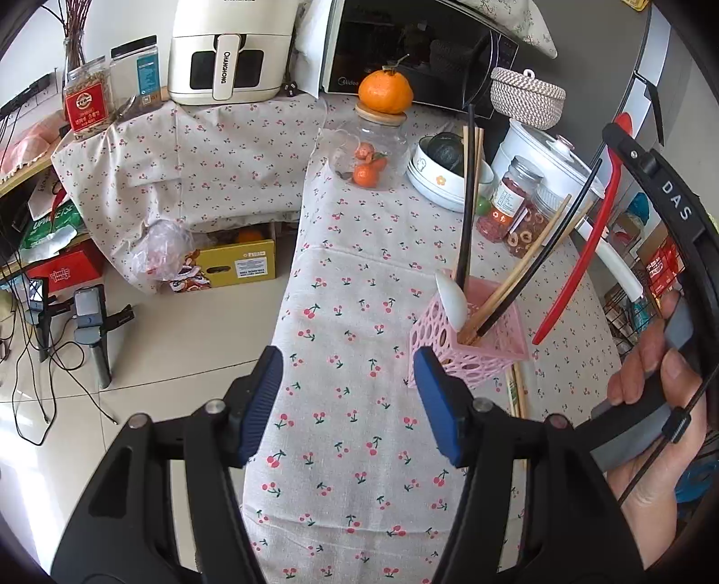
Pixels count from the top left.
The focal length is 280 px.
[request] Determine the additional camera distance of the spot at pixel [401, 260] over the spot at pixel [218, 404]. Give it in meters. Tell me briefly.
[reply] Something like 0.28 m.
[request] Distance from the spot at pixel [110, 257] to the spot at pixel [328, 271] (meters)? Tell me briefly.
[reply] Close to 0.55 m.
[request] What is the distance between the spot at pixel [266, 388] and the spot at pixel [218, 404], measured point to point (meters)? Tell me briefly.
[reply] It comes to 0.02 m.
[request] Say which is nearer to the lens: the spot at pixel [540, 272] or the spot at pixel [266, 388]. Tell me briefly.
[reply] The closer one is the spot at pixel [266, 388].
[request] What is the distance between the camera and the spot at pixel [328, 271] (meters)? Tell me briefly.
[reply] 0.32 m, roughly.
[request] Depth reading at the spot at pixel [227, 370] (meters)? Tell me briefly.
[reply] Maybe 0.52 m.
[request] What is the depth value of the spot at pixel [110, 257] (meters)? Tell me briefly.
[reply] The camera is 0.47 m from the spot at pixel [110, 257].
[request] Find the distance between the spot at pixel [227, 370] and the spot at pixel [540, 272]. Give it in meters. Tell me briefly.
[reply] Best guess: 0.64 m.
